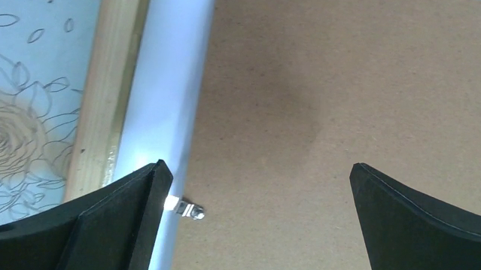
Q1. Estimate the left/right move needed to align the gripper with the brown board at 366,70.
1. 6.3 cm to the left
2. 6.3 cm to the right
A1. 2

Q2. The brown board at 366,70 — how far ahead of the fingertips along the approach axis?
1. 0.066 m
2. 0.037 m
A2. 1

